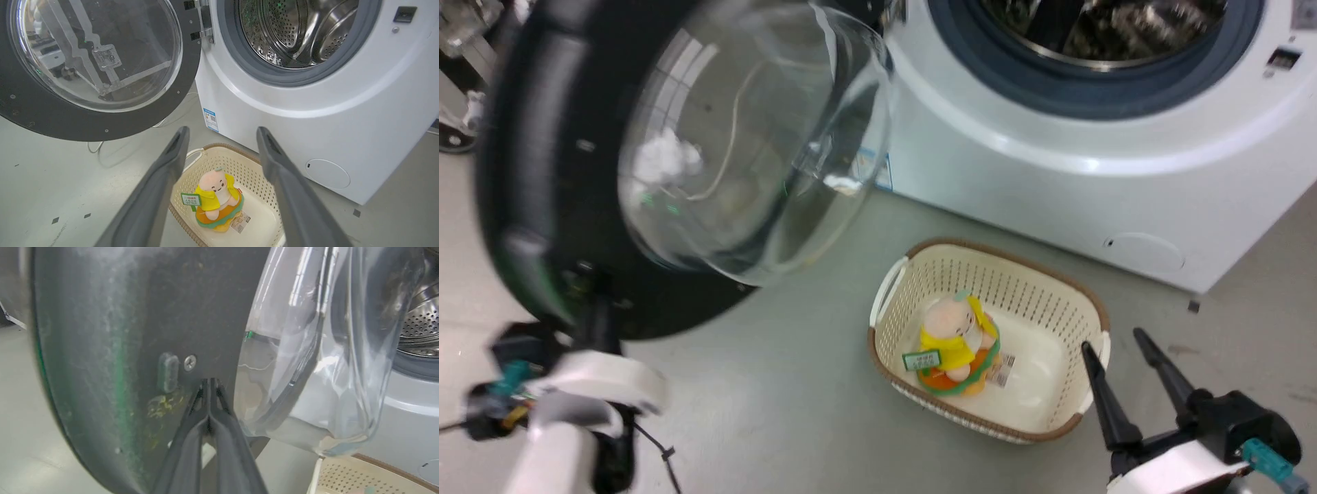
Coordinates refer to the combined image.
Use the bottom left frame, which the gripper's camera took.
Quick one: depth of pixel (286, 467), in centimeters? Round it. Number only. 58
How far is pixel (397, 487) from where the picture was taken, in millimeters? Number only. 432
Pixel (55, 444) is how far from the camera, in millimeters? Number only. 626
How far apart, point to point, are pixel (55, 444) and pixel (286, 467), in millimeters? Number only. 747
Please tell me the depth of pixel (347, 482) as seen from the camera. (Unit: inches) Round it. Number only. 19
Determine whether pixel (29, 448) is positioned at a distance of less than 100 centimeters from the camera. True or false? True
